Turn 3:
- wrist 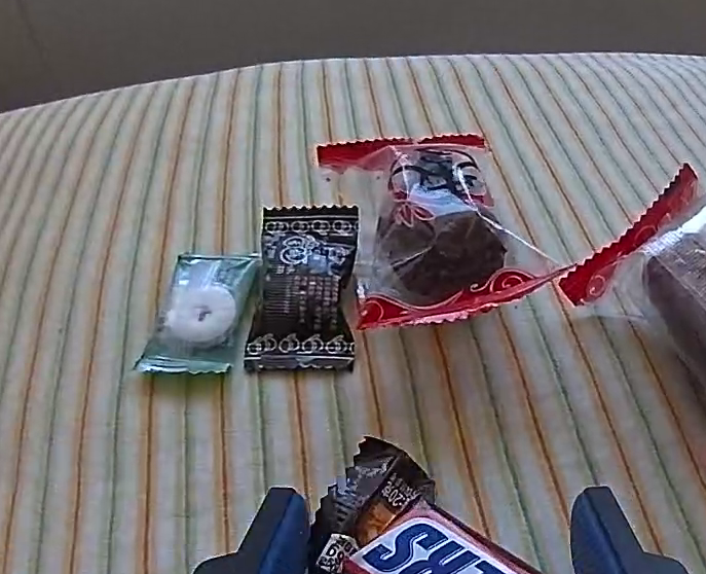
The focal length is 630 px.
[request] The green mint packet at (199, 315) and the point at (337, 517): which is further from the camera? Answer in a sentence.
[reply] Comparing how far the green mint packet at (199, 315) and the point at (337, 517) are from the camera, the farther is the green mint packet at (199, 315).
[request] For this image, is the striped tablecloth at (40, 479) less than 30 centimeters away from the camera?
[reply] yes
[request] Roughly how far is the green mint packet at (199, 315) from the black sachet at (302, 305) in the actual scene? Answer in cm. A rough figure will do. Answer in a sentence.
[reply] The distance separating the green mint packet at (199, 315) and the black sachet at (302, 305) is roughly 3 centimeters.
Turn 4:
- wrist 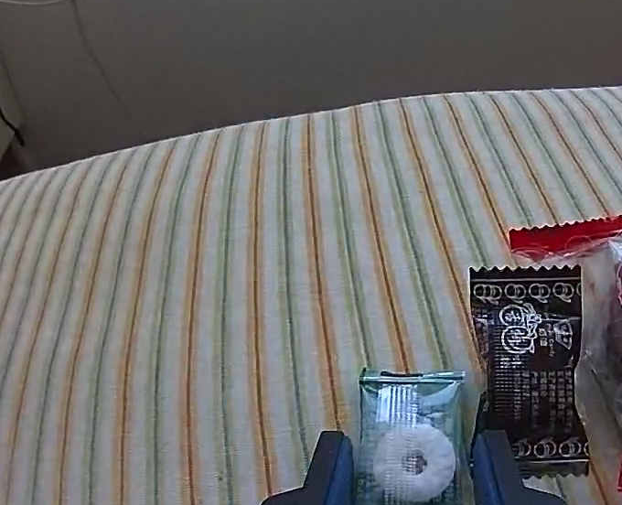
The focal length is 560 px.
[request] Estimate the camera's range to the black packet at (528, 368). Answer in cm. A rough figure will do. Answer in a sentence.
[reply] From the viewpoint of this photo, the black packet at (528, 368) is 12 centimeters away.
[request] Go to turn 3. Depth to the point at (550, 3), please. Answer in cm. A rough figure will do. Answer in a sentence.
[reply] The distance from the camera to the point at (550, 3) is 59 centimeters.
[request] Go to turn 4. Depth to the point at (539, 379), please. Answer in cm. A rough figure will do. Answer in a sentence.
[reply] In camera coordinates, the point at (539, 379) has a depth of 12 centimeters.
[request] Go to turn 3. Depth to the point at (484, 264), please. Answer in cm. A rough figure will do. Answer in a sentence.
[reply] Looking through the camera, the point at (484, 264) is about 15 centimeters away.
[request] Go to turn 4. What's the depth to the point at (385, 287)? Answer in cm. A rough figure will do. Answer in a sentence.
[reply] The picture puts the point at (385, 287) at a depth of 16 centimeters.
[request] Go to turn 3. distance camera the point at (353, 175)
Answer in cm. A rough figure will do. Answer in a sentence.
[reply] Seen from the camera, the point at (353, 175) lies at a depth of 20 centimeters.
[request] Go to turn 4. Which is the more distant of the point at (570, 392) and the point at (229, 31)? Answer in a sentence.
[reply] Depth comparison of the point at (570, 392) and the point at (229, 31): the farther is the point at (229, 31).
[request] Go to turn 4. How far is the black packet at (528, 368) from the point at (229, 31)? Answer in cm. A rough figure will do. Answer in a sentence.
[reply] The black packet at (528, 368) and the point at (229, 31) are 47 centimeters apart.
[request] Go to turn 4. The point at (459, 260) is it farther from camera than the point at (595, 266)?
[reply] yes
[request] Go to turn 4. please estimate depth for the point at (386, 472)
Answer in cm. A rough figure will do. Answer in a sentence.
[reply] Looking through the camera, the point at (386, 472) is about 12 centimeters away.
